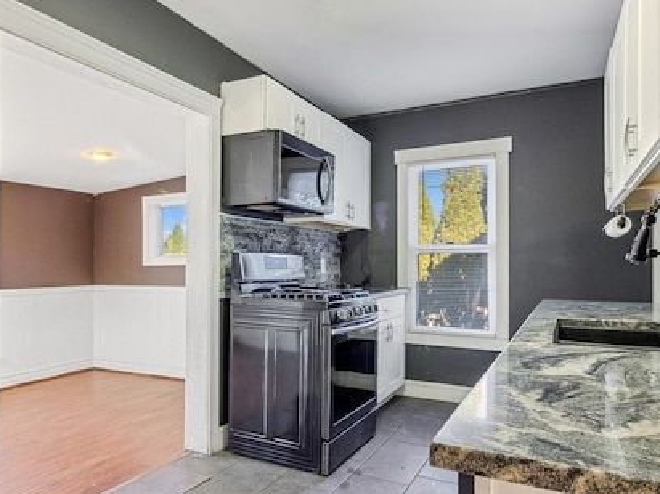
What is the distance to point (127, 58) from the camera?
225 cm

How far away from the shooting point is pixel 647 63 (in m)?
1.56

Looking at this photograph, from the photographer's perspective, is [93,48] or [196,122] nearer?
[93,48]

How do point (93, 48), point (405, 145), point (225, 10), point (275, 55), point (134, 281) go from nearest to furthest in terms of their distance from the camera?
point (93, 48) → point (225, 10) → point (275, 55) → point (405, 145) → point (134, 281)

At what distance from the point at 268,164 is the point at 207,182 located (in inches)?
14.8

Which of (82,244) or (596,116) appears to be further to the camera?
(82,244)

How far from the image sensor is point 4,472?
8.12 ft

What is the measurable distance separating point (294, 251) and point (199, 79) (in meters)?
1.48

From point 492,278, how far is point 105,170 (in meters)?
3.78

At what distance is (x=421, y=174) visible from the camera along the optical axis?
428cm

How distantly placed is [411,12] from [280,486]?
2.57 m

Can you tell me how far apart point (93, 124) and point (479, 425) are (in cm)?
358

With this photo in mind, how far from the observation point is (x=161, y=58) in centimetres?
250

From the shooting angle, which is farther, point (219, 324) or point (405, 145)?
point (405, 145)

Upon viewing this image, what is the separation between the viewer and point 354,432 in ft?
9.43

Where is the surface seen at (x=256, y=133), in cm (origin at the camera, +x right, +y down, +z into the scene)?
(-45, -68, 290)

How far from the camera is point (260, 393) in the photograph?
277cm

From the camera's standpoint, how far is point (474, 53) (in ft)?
10.5

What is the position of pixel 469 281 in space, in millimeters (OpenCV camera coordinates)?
(1125, 288, 4089)

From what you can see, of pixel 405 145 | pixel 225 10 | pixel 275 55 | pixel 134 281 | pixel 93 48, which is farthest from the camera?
pixel 134 281

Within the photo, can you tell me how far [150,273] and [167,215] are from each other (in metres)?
0.67

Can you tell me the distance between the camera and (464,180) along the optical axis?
4.13 metres

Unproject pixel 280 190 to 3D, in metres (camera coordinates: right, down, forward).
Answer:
(-0.30, -0.33, 2.86)
